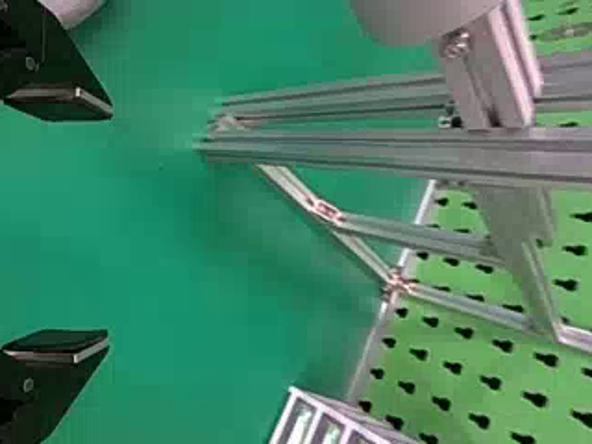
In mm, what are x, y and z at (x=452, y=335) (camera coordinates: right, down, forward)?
(219, 160, 563)

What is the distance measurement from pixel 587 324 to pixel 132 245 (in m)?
0.520

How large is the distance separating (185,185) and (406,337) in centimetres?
41.1

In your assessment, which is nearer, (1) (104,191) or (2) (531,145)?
(2) (531,145)

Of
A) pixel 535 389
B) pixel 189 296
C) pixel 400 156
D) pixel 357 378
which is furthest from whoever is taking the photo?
pixel 357 378

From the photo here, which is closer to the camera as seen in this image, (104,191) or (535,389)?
(104,191)

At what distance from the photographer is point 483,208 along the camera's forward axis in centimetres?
27.2

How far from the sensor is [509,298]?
544mm

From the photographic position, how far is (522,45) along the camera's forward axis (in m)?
0.168

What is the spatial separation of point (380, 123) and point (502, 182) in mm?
386

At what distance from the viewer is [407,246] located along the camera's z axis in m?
0.401

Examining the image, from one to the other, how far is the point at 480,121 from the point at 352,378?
1.631 ft

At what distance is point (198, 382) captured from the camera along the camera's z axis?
1.332ft

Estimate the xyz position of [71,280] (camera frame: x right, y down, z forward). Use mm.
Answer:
(-175, 45, 304)

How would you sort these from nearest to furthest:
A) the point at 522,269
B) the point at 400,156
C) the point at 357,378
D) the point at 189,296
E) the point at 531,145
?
the point at 531,145 → the point at 400,156 → the point at 522,269 → the point at 189,296 → the point at 357,378

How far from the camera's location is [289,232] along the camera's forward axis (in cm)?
46.8

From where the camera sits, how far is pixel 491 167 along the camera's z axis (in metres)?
0.192

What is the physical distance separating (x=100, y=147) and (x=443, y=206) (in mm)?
541

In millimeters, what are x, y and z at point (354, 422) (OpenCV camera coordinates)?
(64, 221, 437)

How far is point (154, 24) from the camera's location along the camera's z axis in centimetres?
32.3

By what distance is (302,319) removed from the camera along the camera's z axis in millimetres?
506

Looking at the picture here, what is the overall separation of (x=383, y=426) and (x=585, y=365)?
0.820 ft
